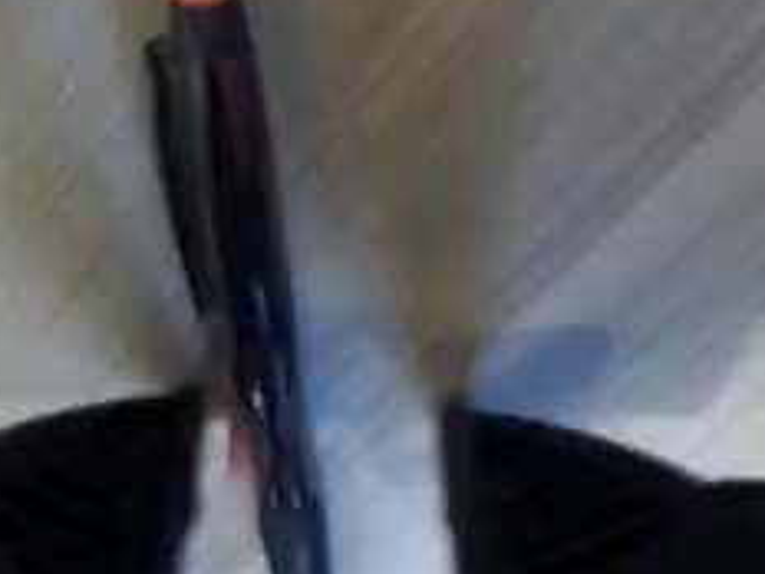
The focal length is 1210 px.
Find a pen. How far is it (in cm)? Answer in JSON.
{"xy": [242, 288], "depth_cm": 17.9}
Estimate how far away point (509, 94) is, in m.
0.170
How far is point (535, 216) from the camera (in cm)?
18.2
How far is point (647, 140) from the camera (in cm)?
17.4
